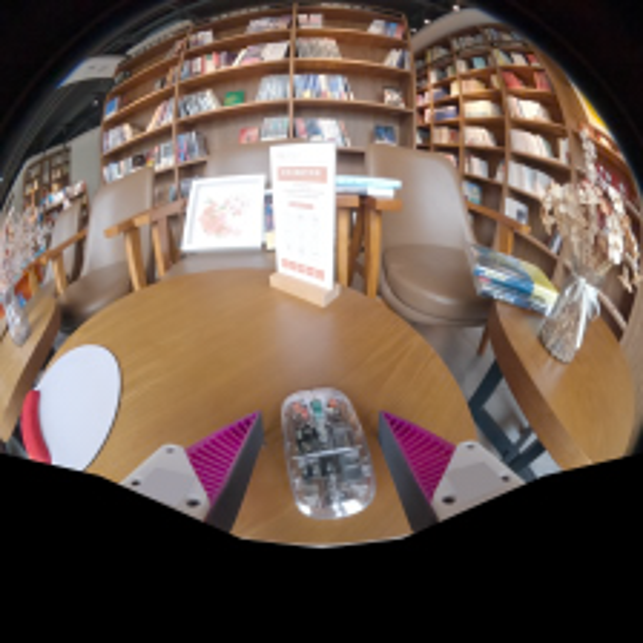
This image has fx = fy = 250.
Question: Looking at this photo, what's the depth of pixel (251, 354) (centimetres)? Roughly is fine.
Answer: around 27 centimetres

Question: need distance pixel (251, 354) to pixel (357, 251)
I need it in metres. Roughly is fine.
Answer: around 0.94 metres

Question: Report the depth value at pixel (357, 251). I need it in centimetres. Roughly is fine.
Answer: around 111 centimetres

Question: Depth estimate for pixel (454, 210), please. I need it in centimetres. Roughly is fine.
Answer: around 89 centimetres

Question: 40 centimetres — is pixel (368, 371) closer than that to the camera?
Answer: yes

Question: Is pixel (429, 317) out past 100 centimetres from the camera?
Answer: no

